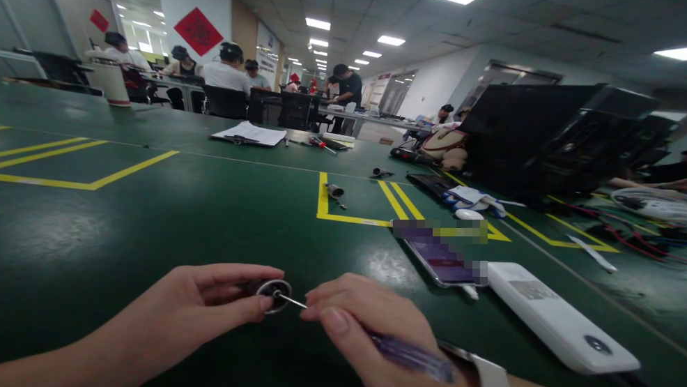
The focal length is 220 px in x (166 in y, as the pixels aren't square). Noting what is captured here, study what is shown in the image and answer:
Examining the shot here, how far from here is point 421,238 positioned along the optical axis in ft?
1.361

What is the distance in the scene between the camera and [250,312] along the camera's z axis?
0.454 ft

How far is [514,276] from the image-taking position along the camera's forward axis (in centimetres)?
32.5

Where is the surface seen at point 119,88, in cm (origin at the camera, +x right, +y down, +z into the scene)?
(-90.0, -56.1, 78.7)

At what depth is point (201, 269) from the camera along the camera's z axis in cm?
14.5

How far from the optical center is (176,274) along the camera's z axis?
5.30 inches

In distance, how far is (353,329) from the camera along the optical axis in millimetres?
122

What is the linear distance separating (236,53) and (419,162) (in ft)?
7.810

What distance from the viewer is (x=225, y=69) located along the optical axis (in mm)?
2009

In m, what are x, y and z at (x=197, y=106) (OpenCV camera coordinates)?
(-1.790, -1.414, 2.492)

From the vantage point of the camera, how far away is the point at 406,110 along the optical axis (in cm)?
779.5

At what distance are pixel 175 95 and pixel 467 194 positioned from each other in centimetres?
507.9

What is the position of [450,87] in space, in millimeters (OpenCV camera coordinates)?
(2650, -3538, 5890)

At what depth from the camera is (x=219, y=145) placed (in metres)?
0.654
